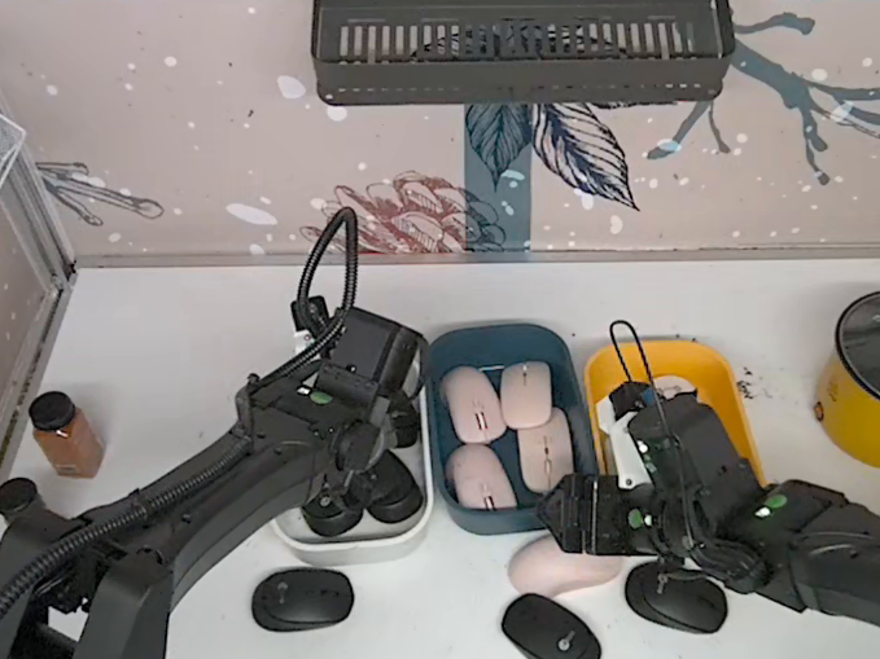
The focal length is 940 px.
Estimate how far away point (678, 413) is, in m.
0.700
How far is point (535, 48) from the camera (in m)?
1.069
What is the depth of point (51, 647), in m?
0.499
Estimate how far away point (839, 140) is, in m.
1.150
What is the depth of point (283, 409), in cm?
65.8
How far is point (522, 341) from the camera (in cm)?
107.7
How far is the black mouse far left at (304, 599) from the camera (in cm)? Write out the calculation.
Endpoints: (254, 599), (355, 599)
Physical size: about 9.7 cm
Size in pixels = 355 - 254 = 101 px
Depth = focal length * physical size / size in pixels = 940 * 9.7 / 101 = 90.3 cm
